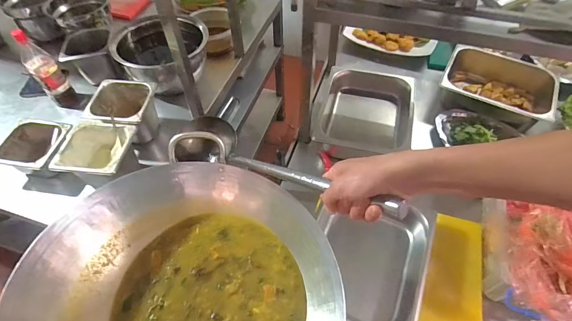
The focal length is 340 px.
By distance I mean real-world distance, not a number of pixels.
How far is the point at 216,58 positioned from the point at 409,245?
3.110ft

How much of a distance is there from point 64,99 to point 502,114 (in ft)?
4.746

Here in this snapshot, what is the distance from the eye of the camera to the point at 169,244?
0.668 metres

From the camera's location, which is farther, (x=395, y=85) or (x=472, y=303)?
(x=395, y=85)

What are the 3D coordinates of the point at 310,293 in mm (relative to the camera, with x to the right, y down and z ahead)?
(43, 236, 603)

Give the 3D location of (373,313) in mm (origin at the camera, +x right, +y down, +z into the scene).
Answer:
(183, 320, 708)

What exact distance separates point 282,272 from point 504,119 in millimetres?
864

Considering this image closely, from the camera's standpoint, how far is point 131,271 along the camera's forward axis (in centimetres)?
63.5

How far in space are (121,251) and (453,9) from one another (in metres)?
0.750

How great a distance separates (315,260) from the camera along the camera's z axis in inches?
24.24

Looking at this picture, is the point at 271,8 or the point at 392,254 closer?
the point at 392,254

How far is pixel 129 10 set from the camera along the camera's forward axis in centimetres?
158.9

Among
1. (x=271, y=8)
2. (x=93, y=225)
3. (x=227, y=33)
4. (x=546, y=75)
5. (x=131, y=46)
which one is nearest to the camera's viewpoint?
(x=93, y=225)

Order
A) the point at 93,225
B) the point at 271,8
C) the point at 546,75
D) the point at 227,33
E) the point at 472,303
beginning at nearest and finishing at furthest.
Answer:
the point at 93,225 < the point at 472,303 < the point at 546,75 < the point at 227,33 < the point at 271,8

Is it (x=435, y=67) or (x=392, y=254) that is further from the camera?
(x=435, y=67)

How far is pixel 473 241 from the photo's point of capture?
2.622 feet

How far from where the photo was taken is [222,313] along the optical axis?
59.0 cm

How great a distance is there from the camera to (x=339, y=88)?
1105 millimetres

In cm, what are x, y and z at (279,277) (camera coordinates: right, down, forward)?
(-1.2, 21.5, 62.6)

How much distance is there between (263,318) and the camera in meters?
0.584

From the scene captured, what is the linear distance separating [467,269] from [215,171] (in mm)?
599

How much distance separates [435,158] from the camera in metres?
0.358

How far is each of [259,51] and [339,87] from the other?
827 millimetres
